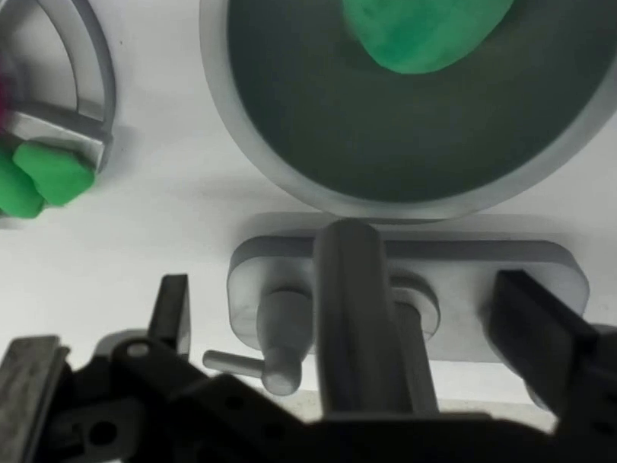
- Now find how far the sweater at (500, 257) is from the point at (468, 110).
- No sweater visible
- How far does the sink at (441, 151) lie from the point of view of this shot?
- 9.1 inches
